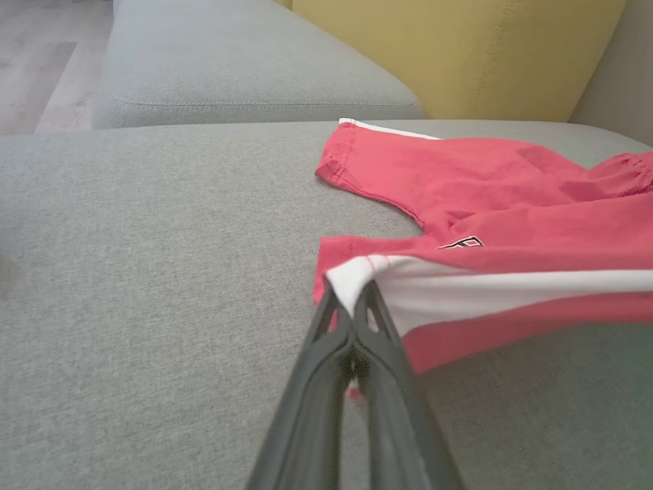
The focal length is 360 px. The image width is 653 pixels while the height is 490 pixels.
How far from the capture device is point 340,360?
7.5 cm

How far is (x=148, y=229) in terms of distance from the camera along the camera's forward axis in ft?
0.771

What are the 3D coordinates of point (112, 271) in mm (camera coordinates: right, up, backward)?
(-118, -14, -206)

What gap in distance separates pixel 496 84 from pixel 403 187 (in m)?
0.481

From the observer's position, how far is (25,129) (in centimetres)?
112.1

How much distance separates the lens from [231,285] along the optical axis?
206 mm

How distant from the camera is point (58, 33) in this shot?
199.7 centimetres

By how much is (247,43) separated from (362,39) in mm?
382

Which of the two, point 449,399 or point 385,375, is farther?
point 449,399

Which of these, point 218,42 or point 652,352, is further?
point 218,42

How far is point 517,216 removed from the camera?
230 mm

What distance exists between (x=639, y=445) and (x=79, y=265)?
1.028 ft

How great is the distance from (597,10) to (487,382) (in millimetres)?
749

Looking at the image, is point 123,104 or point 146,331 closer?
point 146,331

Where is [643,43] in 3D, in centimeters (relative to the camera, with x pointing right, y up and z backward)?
(59.1, 37.8, -62.3)

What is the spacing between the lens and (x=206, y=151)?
1.084 ft

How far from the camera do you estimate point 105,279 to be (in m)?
0.201

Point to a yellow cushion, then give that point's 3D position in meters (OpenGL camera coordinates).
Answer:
(453, 37), at (0.233, 0.381, -0.655)
